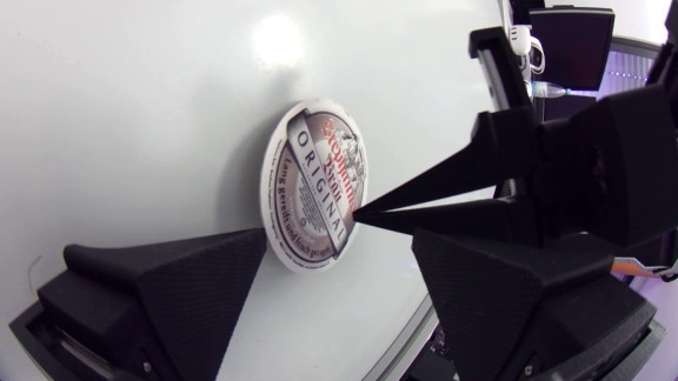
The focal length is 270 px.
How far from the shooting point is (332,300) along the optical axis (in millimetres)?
194

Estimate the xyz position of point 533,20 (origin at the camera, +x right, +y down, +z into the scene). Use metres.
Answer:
(0.960, -0.790, 0.836)

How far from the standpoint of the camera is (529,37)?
77.6 centimetres

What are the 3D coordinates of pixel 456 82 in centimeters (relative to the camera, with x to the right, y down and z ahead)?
(15.9, -14.1, 31.4)

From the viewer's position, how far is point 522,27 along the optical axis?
0.792 meters

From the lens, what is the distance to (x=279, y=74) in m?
0.126

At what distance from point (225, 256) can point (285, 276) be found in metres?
0.080

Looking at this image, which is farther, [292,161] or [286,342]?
[286,342]

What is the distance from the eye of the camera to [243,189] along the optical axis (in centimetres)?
12.4

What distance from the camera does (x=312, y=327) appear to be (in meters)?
0.183

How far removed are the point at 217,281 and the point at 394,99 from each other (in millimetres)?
188

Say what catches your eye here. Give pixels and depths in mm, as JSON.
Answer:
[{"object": "coaster", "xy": [314, 185], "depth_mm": 141}]

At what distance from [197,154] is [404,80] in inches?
7.14

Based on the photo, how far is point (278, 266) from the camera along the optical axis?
149 mm

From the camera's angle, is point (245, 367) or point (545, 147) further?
point (245, 367)

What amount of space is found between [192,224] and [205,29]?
87 mm

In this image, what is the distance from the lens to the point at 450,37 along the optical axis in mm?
288

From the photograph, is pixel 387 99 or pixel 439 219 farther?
pixel 387 99
